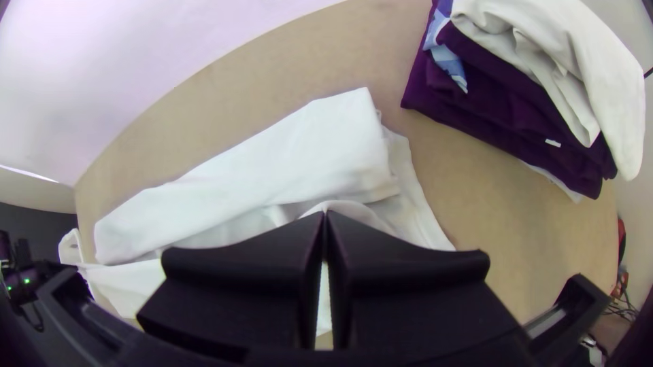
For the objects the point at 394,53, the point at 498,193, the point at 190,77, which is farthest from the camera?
the point at 190,77

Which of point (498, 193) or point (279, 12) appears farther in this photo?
point (279, 12)

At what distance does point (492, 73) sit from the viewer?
0.533 ft

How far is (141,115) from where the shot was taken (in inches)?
13.45

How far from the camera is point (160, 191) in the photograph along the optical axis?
269 millimetres

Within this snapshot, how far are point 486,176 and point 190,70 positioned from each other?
19.40 inches

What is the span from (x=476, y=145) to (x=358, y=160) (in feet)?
0.516

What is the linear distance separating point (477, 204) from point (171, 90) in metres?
0.495

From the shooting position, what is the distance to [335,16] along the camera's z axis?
0.309 metres

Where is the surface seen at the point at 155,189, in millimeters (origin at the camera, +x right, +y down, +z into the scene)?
(-251, 50, 272)

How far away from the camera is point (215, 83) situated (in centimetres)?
31.8

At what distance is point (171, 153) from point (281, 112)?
193 millimetres

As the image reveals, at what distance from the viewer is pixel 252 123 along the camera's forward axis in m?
0.292

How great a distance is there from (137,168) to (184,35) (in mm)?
273

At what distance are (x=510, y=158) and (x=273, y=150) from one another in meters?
0.290

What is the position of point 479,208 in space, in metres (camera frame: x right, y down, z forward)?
(0.177, 0.062, 0.225)

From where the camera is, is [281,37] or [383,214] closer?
[383,214]

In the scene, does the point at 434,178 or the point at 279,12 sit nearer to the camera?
the point at 434,178

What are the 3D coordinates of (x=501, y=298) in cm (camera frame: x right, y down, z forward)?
(22.4, 18.4, 19.3)

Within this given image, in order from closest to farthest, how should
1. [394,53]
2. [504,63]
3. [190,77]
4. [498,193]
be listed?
1. [504,63]
2. [498,193]
3. [394,53]
4. [190,77]

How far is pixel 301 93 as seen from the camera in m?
0.289

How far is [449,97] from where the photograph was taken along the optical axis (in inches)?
8.32

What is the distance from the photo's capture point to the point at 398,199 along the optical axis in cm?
24.4
